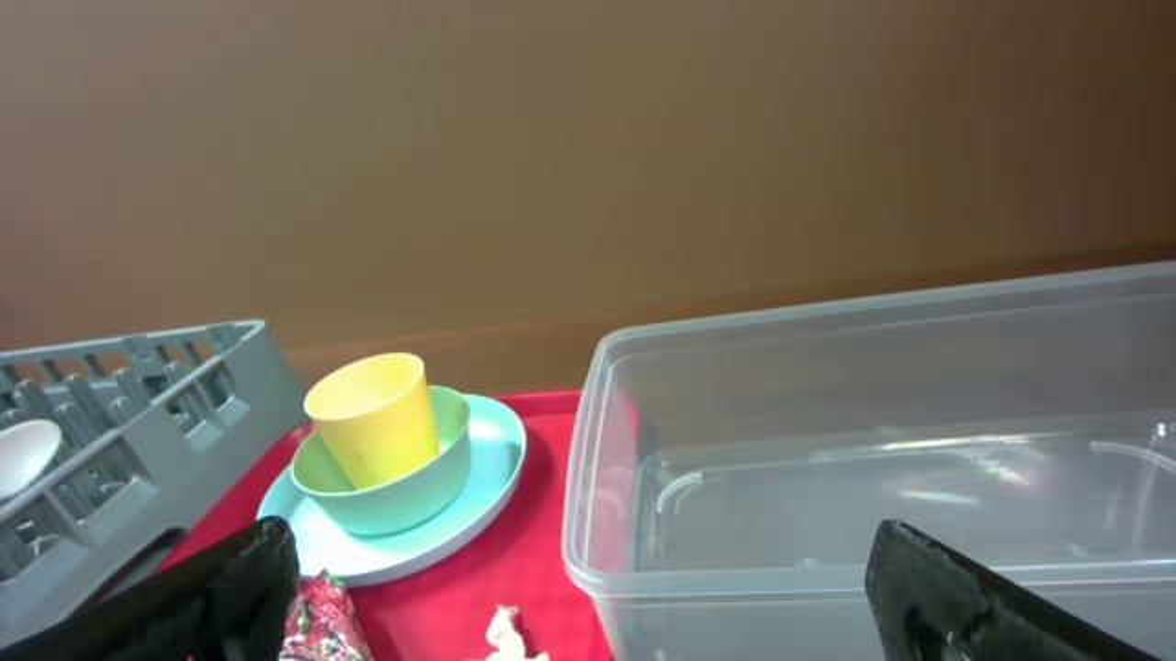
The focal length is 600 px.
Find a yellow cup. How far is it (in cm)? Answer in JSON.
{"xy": [370, 404], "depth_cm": 35.5}
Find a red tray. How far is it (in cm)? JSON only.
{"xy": [427, 612], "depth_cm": 31.7}
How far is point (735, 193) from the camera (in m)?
0.57
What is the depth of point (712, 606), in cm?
19.3
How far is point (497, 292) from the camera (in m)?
0.65
